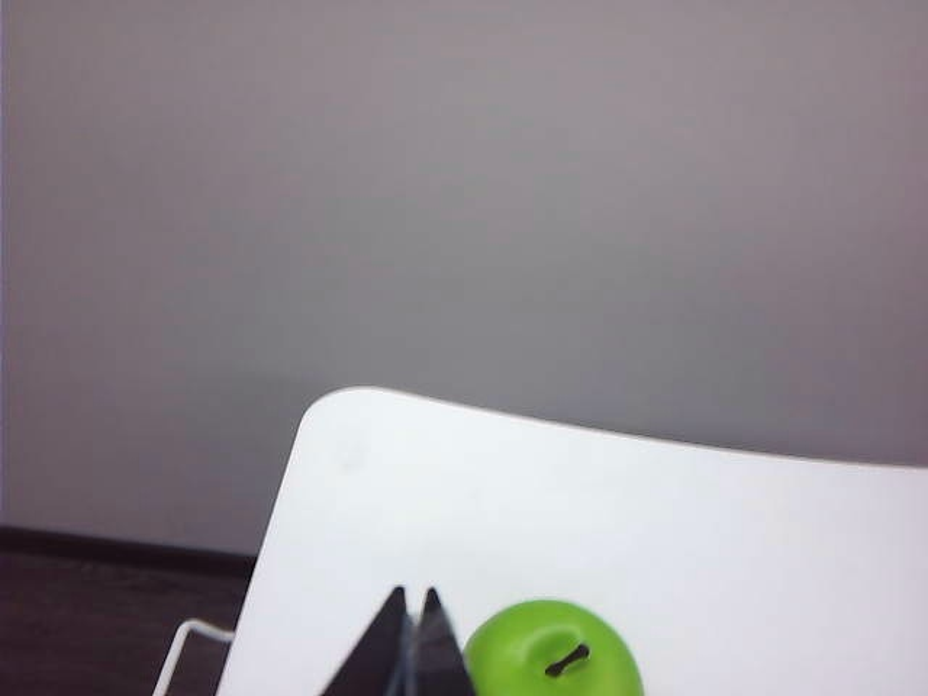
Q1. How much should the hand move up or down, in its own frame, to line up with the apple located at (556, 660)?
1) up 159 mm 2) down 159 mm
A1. 2)

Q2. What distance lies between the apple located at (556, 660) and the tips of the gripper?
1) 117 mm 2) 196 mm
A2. 2)

